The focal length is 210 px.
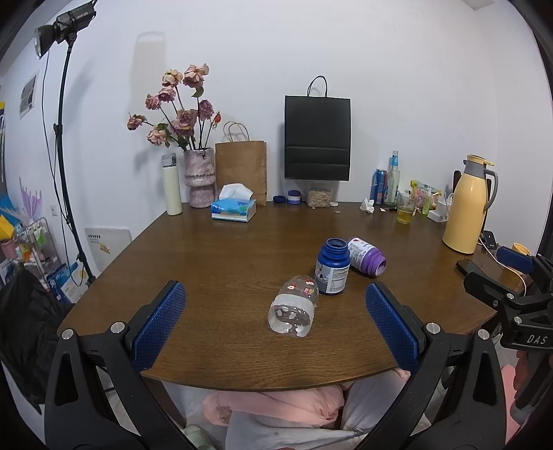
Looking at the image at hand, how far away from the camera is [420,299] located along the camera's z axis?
13.34 inches

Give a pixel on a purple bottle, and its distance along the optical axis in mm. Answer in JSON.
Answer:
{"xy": [366, 256], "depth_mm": 413}

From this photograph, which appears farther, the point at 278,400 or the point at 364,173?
the point at 364,173

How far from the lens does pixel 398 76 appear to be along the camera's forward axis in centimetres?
72.2

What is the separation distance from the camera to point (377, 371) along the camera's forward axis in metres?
0.215

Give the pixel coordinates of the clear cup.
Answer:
[293, 309]

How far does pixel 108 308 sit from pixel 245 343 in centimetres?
28.1

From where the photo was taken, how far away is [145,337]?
6.3cm

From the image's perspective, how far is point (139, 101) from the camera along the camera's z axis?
0.732 meters

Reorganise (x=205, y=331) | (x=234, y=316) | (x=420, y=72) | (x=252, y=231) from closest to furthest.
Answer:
1. (x=205, y=331)
2. (x=234, y=316)
3. (x=252, y=231)
4. (x=420, y=72)

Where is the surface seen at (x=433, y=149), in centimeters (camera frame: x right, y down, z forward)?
(84.5, -37.6, 85.6)

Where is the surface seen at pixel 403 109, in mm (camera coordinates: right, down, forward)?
(622, -535, 786)

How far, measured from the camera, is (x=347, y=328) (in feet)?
0.983

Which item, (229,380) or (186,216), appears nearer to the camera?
(229,380)

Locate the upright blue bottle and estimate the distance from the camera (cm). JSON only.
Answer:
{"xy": [331, 267], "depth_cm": 35.6}

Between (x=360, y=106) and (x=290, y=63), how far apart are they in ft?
1.162

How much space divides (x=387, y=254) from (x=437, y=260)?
0.165 meters

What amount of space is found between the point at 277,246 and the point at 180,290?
1.510 ft

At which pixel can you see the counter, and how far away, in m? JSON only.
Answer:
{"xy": [224, 263], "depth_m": 0.478}

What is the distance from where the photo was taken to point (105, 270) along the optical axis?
1.309ft

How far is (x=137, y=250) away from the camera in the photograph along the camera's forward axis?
0.500 meters
